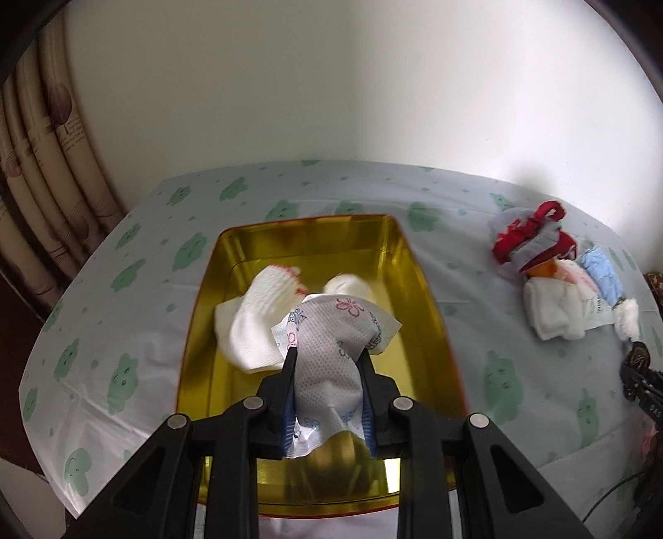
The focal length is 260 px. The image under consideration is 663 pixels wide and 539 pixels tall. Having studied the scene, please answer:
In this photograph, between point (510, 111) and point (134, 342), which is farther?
point (510, 111)

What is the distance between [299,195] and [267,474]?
350 mm

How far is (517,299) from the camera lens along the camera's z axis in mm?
224

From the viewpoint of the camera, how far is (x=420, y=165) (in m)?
0.406

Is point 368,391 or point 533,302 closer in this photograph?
point 368,391

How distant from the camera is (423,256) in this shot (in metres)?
0.271

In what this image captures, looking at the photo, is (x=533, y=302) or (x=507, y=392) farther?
(x=533, y=302)

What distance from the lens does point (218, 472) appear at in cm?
4.5

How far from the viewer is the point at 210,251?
295mm

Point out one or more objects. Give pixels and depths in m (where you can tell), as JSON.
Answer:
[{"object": "curtain", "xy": [46, 158]}, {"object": "white flower-printed tissue pack", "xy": [332, 344]}, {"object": "white sock", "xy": [257, 319], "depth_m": 0.174}, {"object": "gold tin", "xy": [435, 315], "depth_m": 0.165}, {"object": "small white ball", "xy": [352, 288]}]

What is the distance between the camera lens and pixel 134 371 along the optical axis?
0.600 ft

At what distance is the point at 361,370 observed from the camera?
9.9 centimetres

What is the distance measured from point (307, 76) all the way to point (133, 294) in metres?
0.414

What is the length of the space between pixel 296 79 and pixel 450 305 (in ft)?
1.332

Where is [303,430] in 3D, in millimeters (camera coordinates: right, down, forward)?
(-10, 61, 95)

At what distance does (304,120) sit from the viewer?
0.374 meters

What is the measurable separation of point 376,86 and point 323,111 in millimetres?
100

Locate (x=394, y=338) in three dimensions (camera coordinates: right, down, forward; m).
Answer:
(0.058, 0.045, 0.210)
